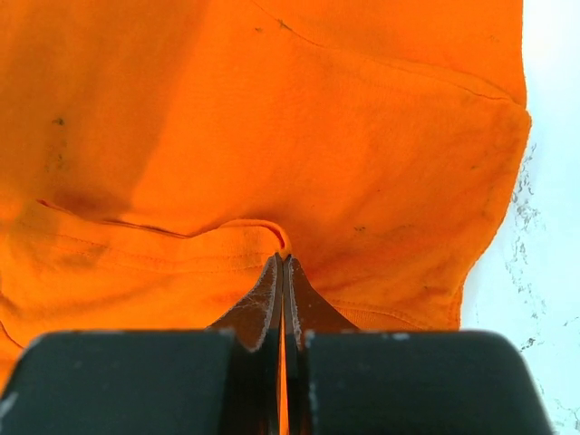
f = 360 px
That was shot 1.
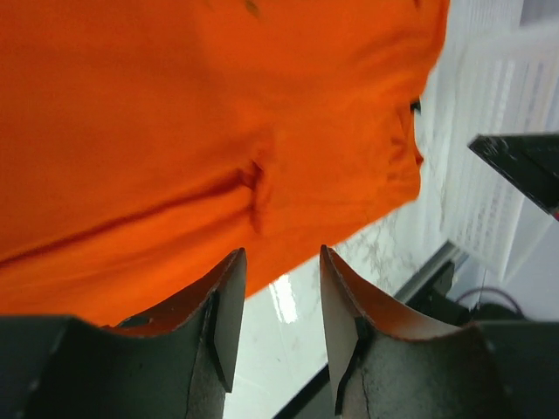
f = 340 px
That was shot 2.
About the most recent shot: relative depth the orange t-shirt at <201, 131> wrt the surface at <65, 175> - 3.5 cm
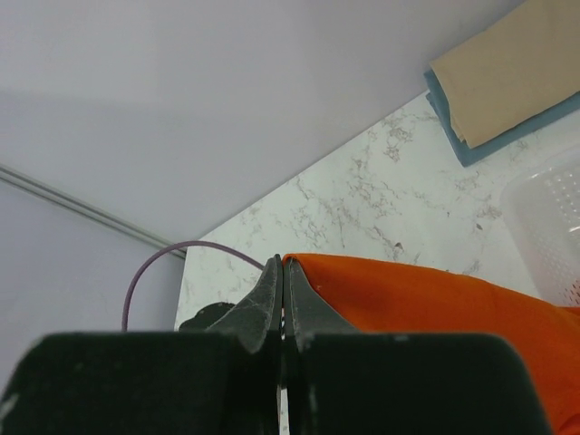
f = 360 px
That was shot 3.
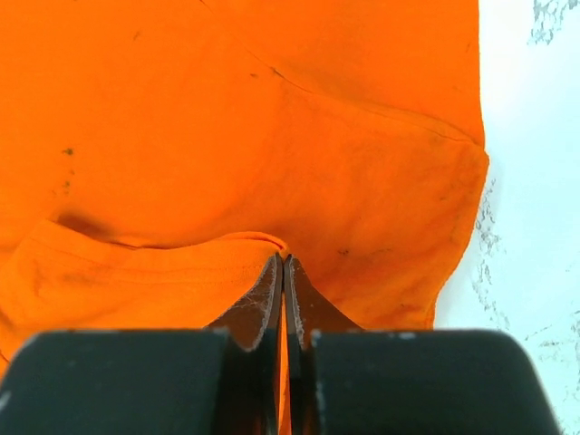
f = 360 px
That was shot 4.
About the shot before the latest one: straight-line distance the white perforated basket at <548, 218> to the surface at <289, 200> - 55.2 cm
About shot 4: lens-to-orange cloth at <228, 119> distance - 19.8 cm
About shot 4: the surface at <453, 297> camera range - 19.2 cm
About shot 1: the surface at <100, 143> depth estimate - 18.9 cm
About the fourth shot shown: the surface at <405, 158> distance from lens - 17.9 cm
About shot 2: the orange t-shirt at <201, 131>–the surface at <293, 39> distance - 8.9 cm
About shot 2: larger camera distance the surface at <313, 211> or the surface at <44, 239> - the surface at <313, 211>
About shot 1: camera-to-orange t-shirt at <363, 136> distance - 16.4 cm
